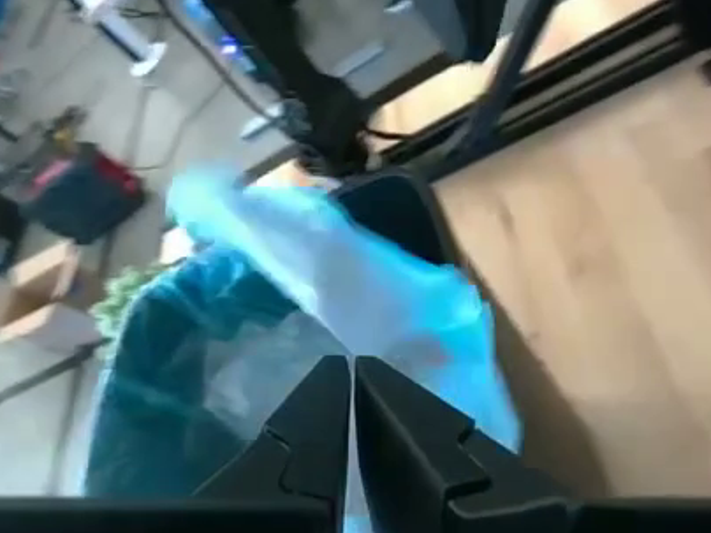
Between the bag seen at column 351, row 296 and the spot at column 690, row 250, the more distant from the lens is the spot at column 690, row 250.
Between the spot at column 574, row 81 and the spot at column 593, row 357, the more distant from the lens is the spot at column 574, row 81.
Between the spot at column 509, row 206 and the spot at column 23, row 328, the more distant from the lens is the spot at column 23, row 328.
